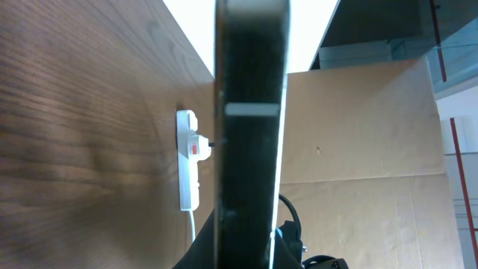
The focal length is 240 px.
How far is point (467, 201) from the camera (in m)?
2.601
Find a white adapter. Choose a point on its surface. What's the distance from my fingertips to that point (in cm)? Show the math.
Where the fingertips would meet: pixel (238, 220), depth: about 9.5 cm
White adapter: pixel (193, 143), depth: about 48.9 cm
Ahead = object depth - fingertip depth = 48.9 - 9.5 = 39.4 cm
Right of the fingertips: about -9.5 cm
Down from the fingertips: about -1.7 cm
Distance = sqrt(ahead^2 + right^2 + down^2) = sqrt(39.4^2 + (-9.5)^2 + (-1.7)^2) = 40.6 cm
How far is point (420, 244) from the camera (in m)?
0.800
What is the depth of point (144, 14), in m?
0.403
